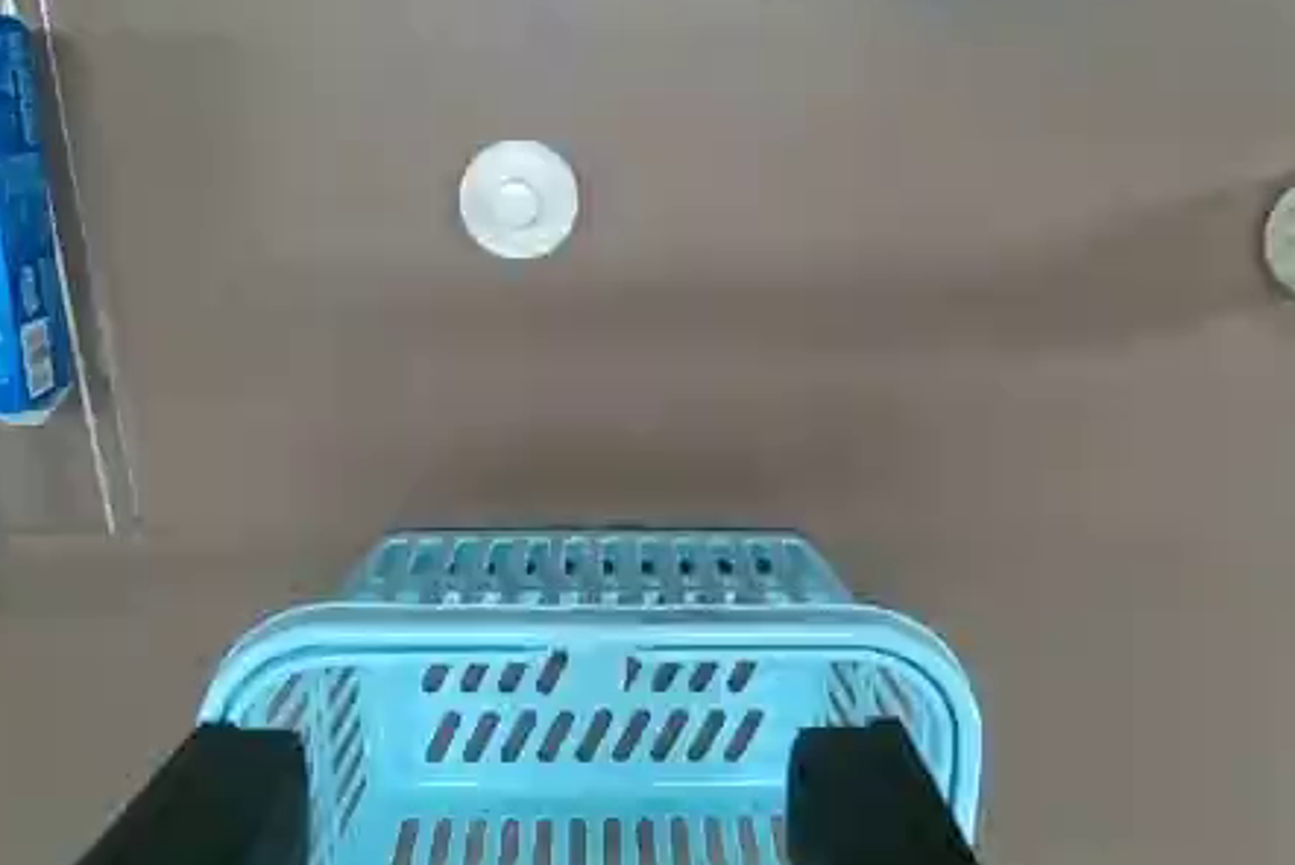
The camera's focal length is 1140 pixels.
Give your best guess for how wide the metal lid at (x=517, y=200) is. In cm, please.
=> 6.0 cm
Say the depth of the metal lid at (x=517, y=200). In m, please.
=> 0.566 m
